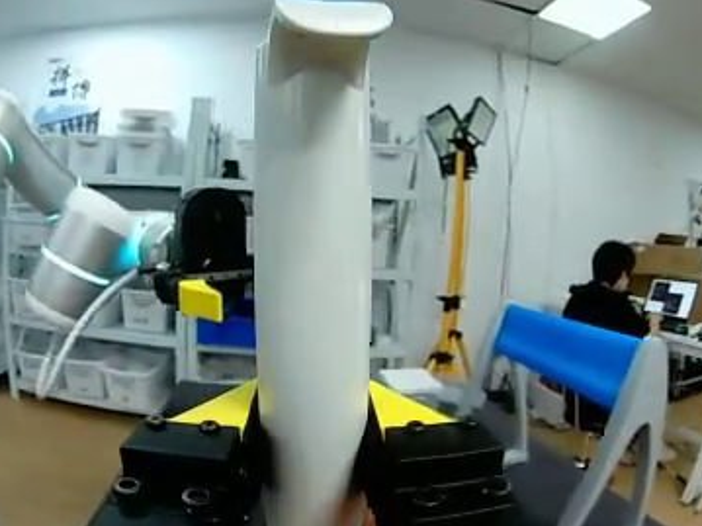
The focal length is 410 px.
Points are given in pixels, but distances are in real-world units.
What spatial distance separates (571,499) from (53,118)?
3232 mm

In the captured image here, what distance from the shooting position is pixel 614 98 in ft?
9.61

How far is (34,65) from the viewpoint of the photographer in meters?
2.16

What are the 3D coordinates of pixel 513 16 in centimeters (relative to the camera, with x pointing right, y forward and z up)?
(112.8, 225.4, 161.3)

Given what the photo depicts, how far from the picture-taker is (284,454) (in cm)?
7.7

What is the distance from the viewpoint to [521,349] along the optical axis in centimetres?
48.8

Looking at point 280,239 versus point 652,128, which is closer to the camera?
point 280,239

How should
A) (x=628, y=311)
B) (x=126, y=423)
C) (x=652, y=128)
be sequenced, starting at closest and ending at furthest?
(x=628, y=311), (x=126, y=423), (x=652, y=128)

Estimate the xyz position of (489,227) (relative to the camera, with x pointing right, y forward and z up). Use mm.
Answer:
(964, 2742, 233)

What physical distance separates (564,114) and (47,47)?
160.98 inches

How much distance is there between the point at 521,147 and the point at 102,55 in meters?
3.12

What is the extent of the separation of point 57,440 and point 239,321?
117.7 centimetres

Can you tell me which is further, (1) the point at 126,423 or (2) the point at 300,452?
(1) the point at 126,423

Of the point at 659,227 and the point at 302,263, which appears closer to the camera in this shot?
the point at 302,263

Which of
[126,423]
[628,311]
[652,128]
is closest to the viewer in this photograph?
[628,311]

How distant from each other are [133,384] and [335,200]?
88.04 inches

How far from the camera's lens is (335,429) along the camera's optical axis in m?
0.08

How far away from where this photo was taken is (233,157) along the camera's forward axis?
2347 millimetres

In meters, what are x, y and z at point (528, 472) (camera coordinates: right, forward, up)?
(0.283, 0.545, -0.329)

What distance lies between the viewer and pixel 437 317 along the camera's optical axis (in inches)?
106.46

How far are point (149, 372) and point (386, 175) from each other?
164.0 cm

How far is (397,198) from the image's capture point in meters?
2.12

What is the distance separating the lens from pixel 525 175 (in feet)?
9.17
